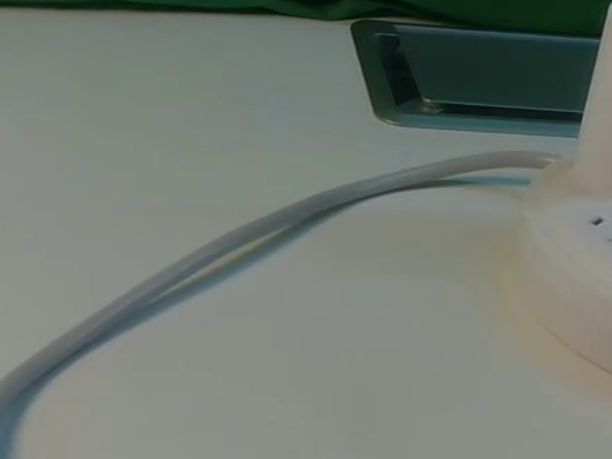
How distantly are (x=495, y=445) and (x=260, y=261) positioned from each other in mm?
114

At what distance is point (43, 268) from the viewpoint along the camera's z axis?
0.413 metres

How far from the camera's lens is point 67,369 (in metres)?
0.370

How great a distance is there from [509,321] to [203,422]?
11.9 cm

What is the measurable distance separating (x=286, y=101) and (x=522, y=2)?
0.169m

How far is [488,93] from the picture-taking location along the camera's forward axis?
22.74 inches

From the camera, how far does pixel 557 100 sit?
0.581 meters

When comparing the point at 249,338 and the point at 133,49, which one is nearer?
the point at 249,338

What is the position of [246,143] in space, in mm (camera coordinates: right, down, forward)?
(-24, -35, 508)

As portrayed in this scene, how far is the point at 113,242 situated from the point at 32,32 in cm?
18.4

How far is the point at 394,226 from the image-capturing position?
1.524 ft

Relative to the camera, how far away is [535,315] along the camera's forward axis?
0.417 metres

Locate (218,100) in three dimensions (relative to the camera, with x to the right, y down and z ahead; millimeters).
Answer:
(-38, -56, 541)

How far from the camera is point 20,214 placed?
44.2cm

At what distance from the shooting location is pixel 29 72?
541mm

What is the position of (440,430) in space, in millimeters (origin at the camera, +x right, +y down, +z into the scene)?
(39, 59, 364)

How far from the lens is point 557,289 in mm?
403

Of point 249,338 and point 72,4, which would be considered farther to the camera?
point 72,4

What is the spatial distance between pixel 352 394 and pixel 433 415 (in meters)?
0.025

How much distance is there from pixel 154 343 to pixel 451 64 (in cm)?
27.1
